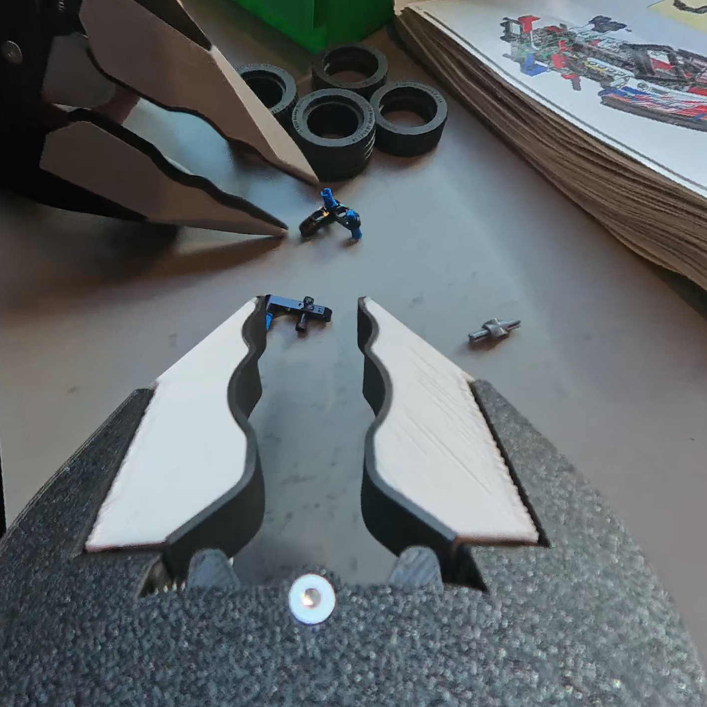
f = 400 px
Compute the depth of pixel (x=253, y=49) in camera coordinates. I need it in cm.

Maybe 24.4 cm.

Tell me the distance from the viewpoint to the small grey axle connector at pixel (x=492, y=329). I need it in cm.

17.7 cm, roughly.

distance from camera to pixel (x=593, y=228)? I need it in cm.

The camera is 21.0 cm from pixel (x=593, y=228).

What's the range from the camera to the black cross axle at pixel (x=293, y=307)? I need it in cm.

It's 17.3 cm away.

